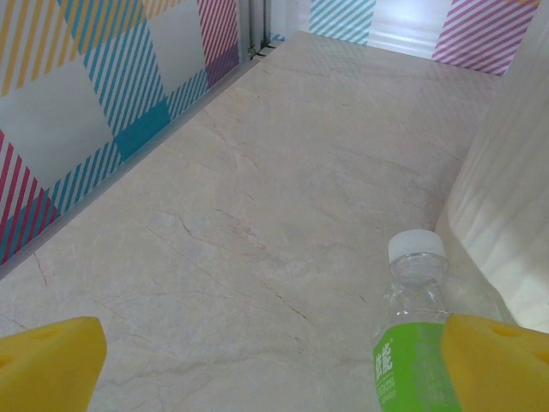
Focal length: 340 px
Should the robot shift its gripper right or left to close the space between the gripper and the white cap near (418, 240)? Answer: Right
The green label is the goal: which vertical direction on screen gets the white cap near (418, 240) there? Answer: Down
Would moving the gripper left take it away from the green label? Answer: Yes
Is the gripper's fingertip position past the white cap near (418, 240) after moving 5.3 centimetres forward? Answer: No
